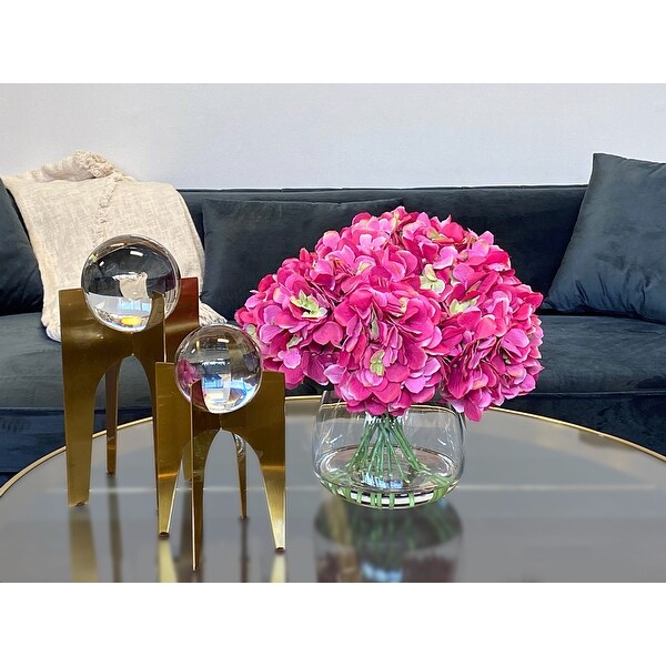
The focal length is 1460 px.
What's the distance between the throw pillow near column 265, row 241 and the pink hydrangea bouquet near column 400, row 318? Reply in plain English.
It's about 1.26 m.
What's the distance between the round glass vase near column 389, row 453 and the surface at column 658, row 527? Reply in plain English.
It's about 0.34 m.
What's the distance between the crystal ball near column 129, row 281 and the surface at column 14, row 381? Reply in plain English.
It's about 0.72 m.
